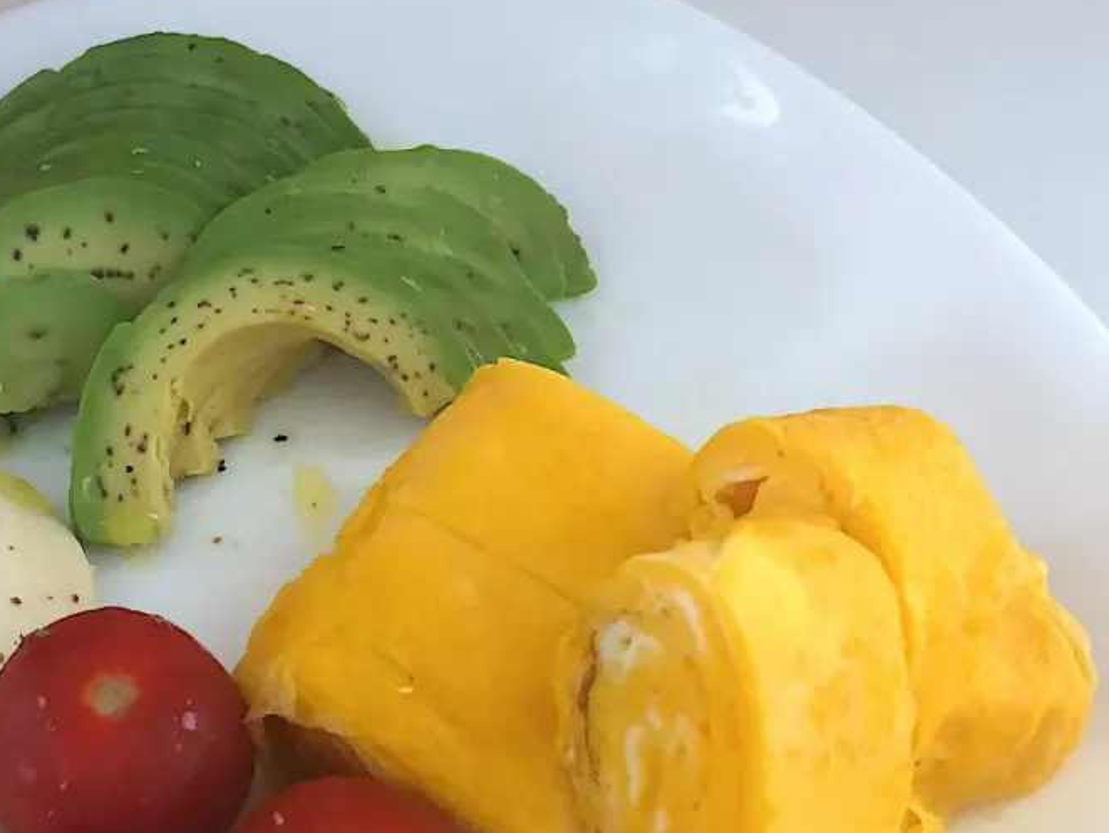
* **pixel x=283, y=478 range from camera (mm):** 442
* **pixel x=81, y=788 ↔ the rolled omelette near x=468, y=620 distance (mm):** 53
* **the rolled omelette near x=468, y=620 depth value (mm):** 384
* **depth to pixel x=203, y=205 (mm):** 453
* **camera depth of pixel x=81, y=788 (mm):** 377
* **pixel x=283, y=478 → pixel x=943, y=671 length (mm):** 110
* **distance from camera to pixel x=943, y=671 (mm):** 370
